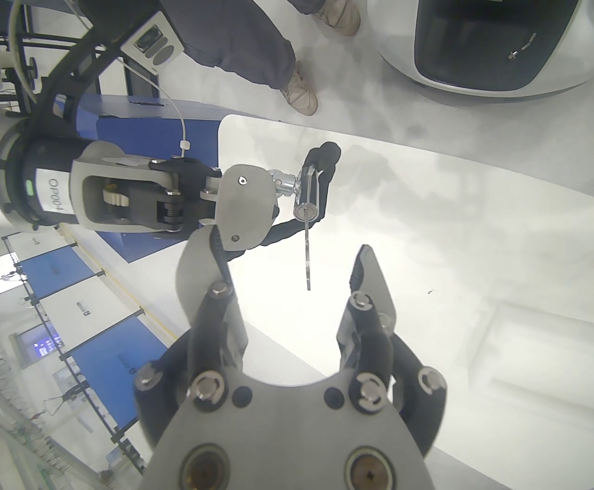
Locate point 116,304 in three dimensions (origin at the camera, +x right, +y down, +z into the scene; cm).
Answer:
(-288.1, 99.6, 359.3)

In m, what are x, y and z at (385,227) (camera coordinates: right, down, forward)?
(0.165, -0.030, 0.374)

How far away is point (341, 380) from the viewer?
2.53 inches

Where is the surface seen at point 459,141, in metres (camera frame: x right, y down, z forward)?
(0.594, -0.359, 0.739)

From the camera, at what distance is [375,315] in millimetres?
87

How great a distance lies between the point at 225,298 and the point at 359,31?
1101 millimetres

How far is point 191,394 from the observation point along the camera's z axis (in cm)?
5.8

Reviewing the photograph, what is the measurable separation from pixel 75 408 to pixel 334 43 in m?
6.421

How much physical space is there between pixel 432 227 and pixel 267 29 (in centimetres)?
71.2

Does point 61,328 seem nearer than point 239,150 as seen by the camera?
No

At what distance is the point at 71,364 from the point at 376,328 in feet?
14.323

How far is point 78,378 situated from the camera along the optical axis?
272.6cm

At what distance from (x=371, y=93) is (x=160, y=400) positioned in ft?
3.481

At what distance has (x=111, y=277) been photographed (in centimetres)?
402.6

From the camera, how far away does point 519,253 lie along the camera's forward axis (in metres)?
0.280

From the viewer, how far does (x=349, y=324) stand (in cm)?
8.8

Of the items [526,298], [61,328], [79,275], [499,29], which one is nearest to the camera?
[526,298]

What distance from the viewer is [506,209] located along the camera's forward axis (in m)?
0.274

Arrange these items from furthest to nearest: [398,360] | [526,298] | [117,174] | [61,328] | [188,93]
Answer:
[61,328] → [188,93] → [526,298] → [117,174] → [398,360]

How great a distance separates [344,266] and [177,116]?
0.651 metres

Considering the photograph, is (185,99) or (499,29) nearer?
(499,29)

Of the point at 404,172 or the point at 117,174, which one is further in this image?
the point at 404,172

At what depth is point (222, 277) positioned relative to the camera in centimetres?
10.1
